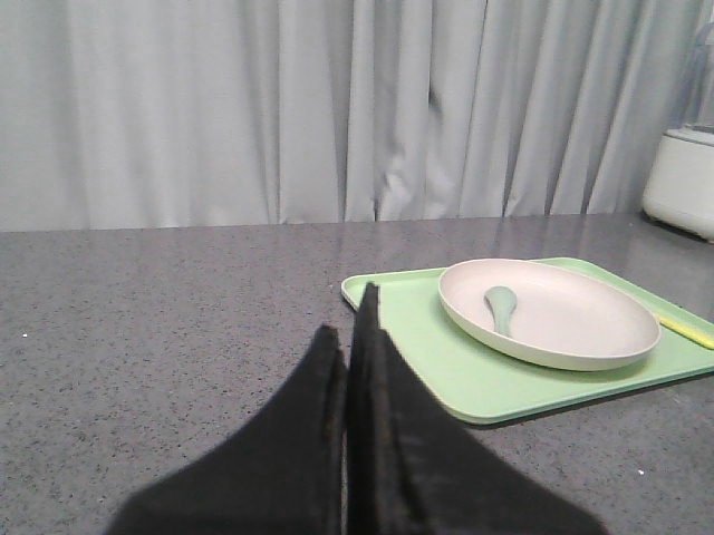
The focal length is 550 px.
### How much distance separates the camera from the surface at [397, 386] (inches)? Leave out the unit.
3.6

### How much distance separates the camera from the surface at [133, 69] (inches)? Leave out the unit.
28.0

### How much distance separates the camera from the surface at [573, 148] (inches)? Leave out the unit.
39.9

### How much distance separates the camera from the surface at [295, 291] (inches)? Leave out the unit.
24.8

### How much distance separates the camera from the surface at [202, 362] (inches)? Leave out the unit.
18.9

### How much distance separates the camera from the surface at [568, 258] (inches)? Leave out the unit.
30.7

